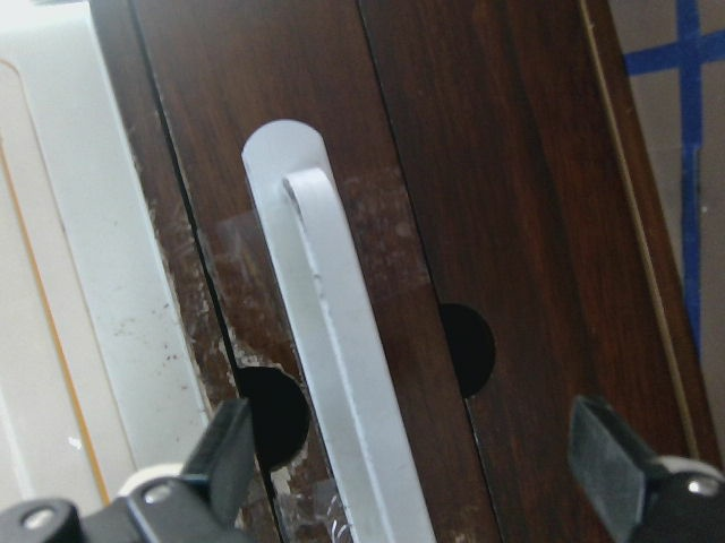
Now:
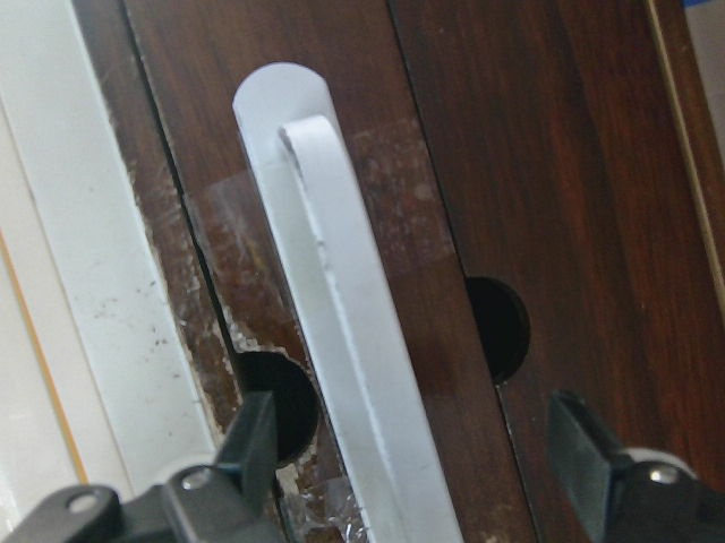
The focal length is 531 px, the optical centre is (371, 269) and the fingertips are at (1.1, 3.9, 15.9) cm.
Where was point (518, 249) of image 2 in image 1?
[485, 280]
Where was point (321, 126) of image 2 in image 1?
[318, 176]
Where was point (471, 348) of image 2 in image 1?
[443, 366]
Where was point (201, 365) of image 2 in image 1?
[207, 378]
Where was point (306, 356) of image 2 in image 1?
[300, 372]
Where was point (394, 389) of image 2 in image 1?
[377, 399]
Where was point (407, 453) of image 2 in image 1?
[386, 455]
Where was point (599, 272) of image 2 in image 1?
[555, 300]
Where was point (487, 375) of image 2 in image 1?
[457, 389]
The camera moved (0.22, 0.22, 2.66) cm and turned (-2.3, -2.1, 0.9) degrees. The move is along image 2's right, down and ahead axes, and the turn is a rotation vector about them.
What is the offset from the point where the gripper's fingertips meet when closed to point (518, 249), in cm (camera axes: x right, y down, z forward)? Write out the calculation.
Match in image 1: (485, 280)
Lens distortion: small, but the point shifts too little to triangulate reliably
Depth by eye ~ 18.6 cm
Right of the camera = (x - centre x) * depth / focal length = (518 - 371) * 18.6 / 531 = 5.1 cm
Down from the camera = (y - centre y) * depth / focal length = (249 - 269) * 18.6 / 531 = -0.7 cm
From the fingertips = (right, down, depth) - fingertips = (5.1, -0.7, 18.6) - (1.1, 3.9, 15.9) = (4.0, -4.6, 2.7) cm
Between the fingers? no
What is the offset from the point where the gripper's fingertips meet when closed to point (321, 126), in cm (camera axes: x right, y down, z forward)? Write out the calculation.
Match in image 1: (318, 176)
Lens distortion: small
Corrected for the turn = (318, 176) rotated by (2.3, 2.1, -0.9) degrees = (336, 155)
Disparity in y = 155 - 126 = 29 px
Pixels from centre = 155 - 269 = -114 px
Depth = (focal length * move down - pixels from centre * move ahead) / disparity = (531 * 0.22 - (-114) * 2.66) / 29 = (116.82 - (-303.24)) / 29 = 420.06 / 29 = 14.5 cm
Right of the camera = (x - centre x) * depth / focal length = (321 - 371) * 14.5 / 531 = -1.4 cm
Down from the camera = (y - centre y) * depth / focal length = (126 - 269) * 14.5 / 531 = -3.9 cm
From the fingertips = (right, down, depth) - fingertips = (-1.4, -3.9, 14.5) - (1.1, 3.9, 15.9) = (-2.5, -7.8, -1.4) cm
Between the fingers? no
